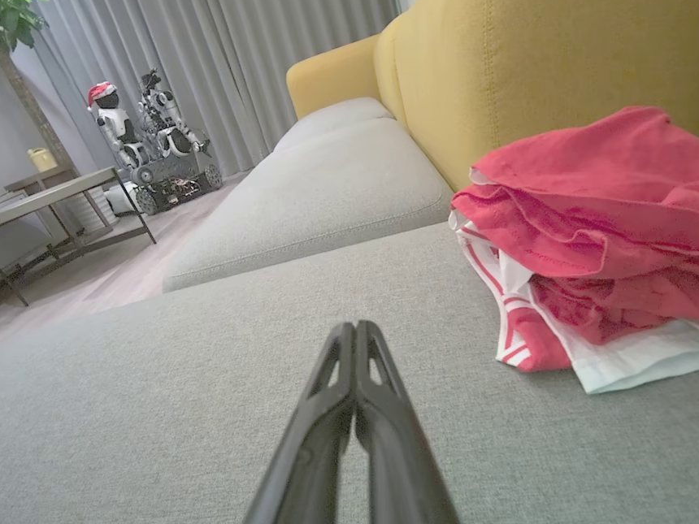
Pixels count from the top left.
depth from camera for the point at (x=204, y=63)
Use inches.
about 138.9 inches
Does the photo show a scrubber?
no
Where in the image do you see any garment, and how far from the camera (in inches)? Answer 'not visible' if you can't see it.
(x=643, y=238), 7.2 inches
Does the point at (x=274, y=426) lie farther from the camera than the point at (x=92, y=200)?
no
